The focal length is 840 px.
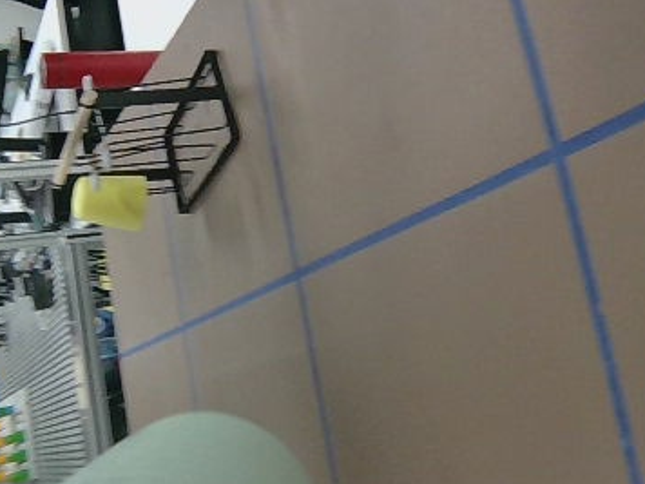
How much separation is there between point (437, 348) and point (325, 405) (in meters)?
0.222

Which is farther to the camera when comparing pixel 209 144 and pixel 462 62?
pixel 209 144

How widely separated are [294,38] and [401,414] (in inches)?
15.22

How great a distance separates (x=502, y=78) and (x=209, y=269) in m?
0.634

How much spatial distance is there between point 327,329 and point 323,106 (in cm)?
22.6

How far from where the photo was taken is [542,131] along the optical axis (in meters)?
0.566

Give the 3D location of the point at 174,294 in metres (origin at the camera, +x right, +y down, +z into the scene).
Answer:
(-0.229, 0.082, 1.288)

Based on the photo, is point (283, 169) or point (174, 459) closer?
point (174, 459)

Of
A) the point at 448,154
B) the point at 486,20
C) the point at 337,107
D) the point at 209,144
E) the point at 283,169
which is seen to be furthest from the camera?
the point at 209,144

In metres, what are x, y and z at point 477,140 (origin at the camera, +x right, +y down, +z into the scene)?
(0.114, -0.075, 0.624)

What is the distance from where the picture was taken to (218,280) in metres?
1.117

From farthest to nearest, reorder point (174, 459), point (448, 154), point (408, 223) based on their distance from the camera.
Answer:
1. point (408, 223)
2. point (448, 154)
3. point (174, 459)

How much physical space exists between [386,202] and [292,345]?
0.868 ft

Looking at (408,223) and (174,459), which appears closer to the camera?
(174,459)

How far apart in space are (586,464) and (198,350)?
0.734m

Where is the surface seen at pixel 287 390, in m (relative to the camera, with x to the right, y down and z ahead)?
(-0.041, 0.170, 0.966)

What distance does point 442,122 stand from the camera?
0.658 m

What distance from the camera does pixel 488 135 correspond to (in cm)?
61.3

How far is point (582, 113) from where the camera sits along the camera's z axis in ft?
1.749

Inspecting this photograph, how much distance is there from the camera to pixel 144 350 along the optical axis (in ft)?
4.828

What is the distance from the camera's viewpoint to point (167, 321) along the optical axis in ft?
4.361

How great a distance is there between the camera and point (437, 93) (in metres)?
0.658

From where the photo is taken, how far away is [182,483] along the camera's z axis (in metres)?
0.165
